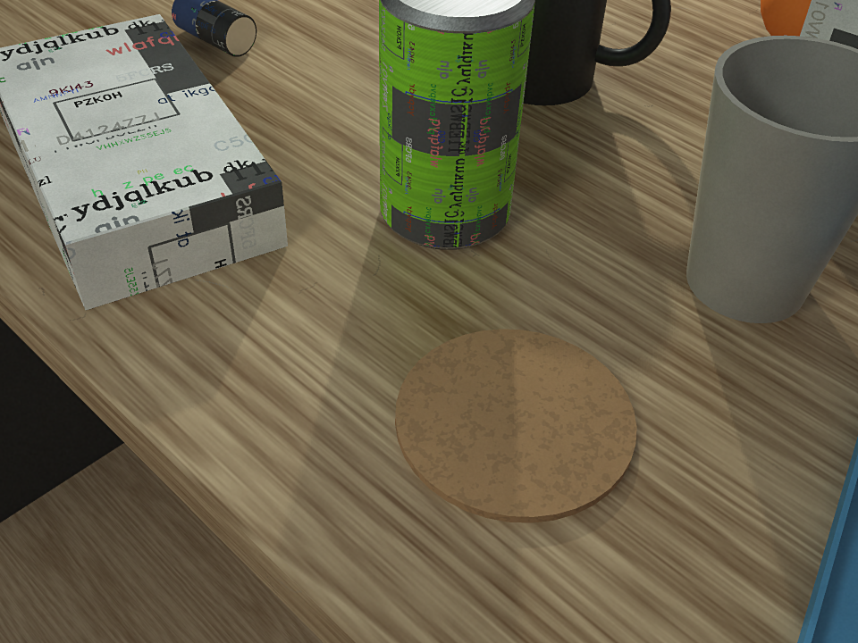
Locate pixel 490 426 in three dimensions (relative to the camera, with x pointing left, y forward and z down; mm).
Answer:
(-25, 387, 42)

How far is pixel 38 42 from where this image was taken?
0.52 meters

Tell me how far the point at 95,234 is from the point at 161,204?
0.03 metres

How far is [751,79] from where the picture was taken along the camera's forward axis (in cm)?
41.8

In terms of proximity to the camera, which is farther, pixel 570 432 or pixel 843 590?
pixel 570 432

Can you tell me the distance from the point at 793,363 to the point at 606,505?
0.393 ft

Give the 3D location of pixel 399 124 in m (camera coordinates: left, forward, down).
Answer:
(0.013, 0.425, -0.087)

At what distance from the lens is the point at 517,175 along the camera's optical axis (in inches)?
20.24

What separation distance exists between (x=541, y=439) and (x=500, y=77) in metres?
0.15

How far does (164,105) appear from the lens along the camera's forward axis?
0.48 m

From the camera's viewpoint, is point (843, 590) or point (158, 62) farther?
point (158, 62)

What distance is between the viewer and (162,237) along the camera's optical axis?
1.397 ft

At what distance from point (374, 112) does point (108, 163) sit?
167mm

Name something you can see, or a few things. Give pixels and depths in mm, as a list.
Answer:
- cup [775,175]: 375 mm
- coaster [515,425]: 387 mm

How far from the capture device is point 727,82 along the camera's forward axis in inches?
16.04

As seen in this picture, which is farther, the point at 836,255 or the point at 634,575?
the point at 836,255

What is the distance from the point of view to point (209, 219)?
432mm

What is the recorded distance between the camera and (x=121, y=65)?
50.5 cm
